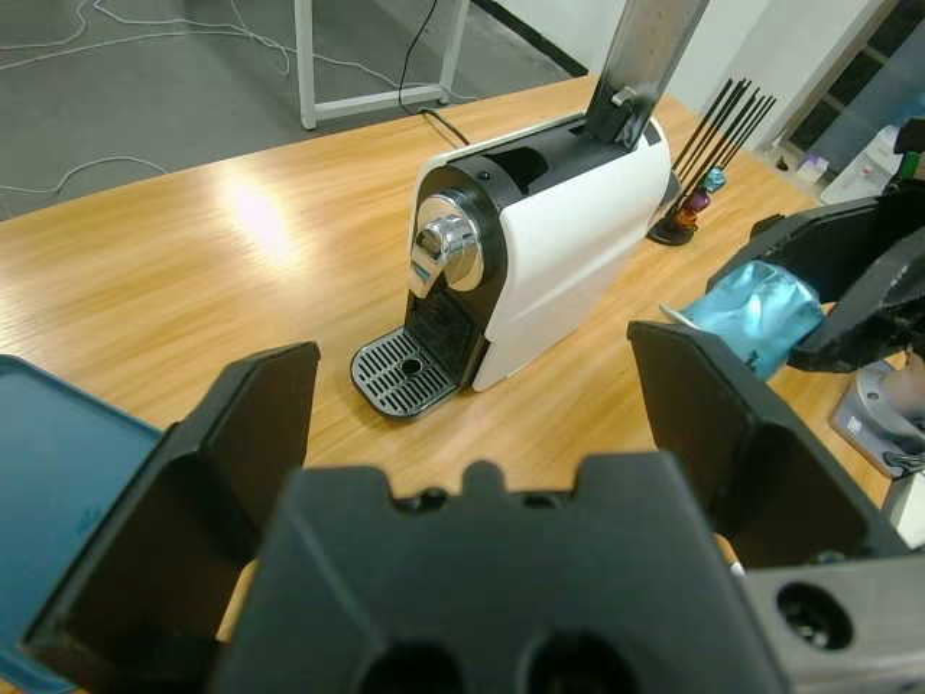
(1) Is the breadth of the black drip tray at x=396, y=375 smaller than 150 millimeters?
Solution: yes
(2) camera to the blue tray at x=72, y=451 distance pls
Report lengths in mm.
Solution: ~320 millimeters
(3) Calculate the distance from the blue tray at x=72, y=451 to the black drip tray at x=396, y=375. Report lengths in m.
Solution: ~0.251 meters
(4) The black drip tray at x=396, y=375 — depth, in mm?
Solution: ~393 millimeters
